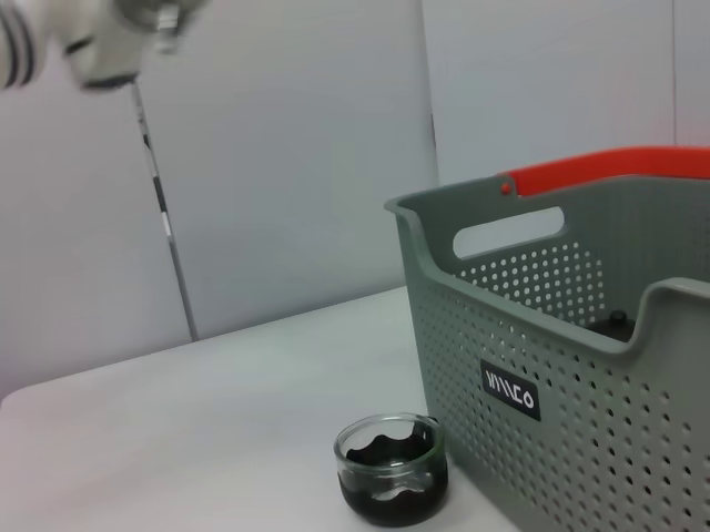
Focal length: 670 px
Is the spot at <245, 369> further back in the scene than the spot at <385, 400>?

Yes.

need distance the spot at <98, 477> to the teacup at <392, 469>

28.9 cm

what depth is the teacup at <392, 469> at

Somewhere near 43.9 cm.

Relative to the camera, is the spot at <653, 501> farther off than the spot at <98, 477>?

No.

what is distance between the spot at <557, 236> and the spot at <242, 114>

Close to 43.6 cm.

